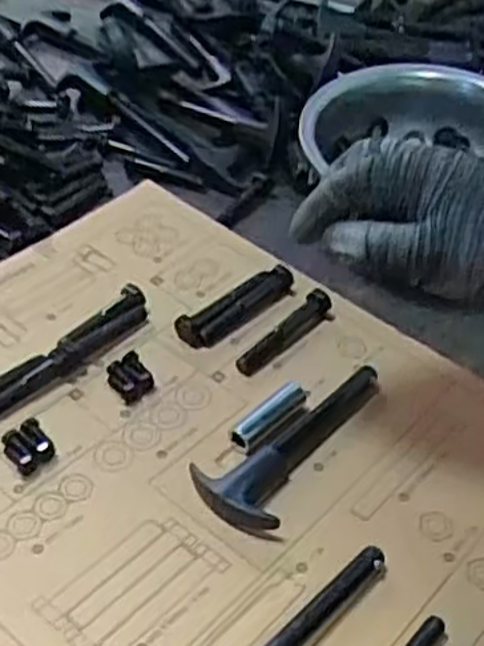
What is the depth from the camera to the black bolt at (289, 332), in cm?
49.3
